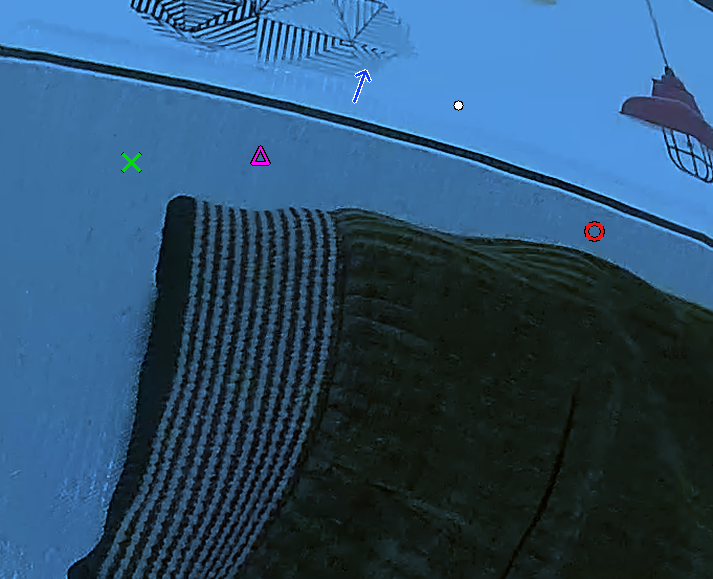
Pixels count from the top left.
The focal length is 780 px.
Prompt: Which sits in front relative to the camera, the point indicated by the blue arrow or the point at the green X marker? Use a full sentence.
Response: Comparing how far the point indicated by the blue arrow and the point at the green X marker are from the camera, the nearer is the point at the green X marker.

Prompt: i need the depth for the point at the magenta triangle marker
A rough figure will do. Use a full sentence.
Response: The point at the magenta triangle marker is at a depth of 284 mm.

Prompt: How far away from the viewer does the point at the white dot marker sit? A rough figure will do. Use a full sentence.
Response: Seen from the camera, the point at the white dot marker lies at a depth of 330 mm.

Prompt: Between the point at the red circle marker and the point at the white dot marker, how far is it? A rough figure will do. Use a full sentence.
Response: Taking depth into account, the point at the white dot marker and the point at the red circle marker are 77 mm apart.

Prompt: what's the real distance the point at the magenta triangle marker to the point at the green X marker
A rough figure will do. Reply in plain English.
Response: Straight-line distance, the point at the magenta triangle marker to the point at the green X marker: 47 mm.

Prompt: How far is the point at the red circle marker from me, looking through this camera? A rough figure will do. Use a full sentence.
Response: From the viewpoint of this photo, the point at the red circle marker is 320 mm away.

